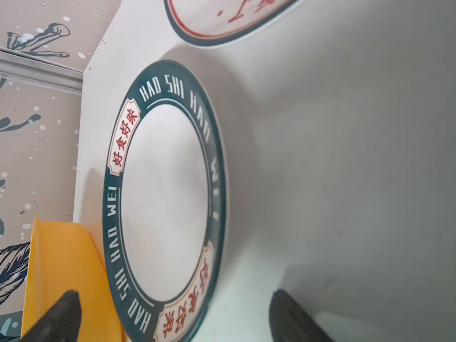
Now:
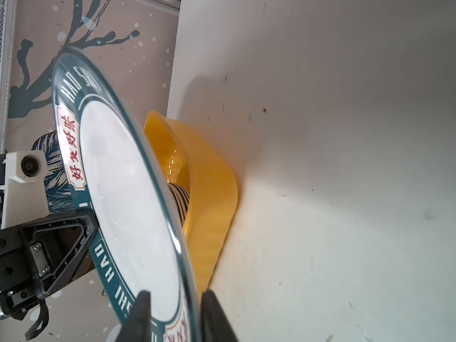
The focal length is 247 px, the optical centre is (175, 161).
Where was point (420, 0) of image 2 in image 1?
[240, 145]
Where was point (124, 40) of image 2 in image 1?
[22, 125]
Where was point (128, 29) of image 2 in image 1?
[26, 114]
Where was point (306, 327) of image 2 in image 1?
out of view
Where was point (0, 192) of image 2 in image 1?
moved
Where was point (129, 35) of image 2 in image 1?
[28, 120]
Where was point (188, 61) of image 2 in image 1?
[87, 150]
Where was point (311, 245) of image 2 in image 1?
out of view
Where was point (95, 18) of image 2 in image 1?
out of view
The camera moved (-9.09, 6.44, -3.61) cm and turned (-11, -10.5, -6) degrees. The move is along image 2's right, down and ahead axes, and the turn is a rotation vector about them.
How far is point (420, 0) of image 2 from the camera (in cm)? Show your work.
Same point in image 1: (240, 145)
Lens distortion: small, but non-square pixels can throw off triangulation
Depth ~ 14.7 cm
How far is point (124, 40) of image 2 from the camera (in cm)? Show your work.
Same point in image 1: (22, 125)
Lens distortion: small, but non-square pixels can throw off triangulation
Depth ~ 57.4 cm
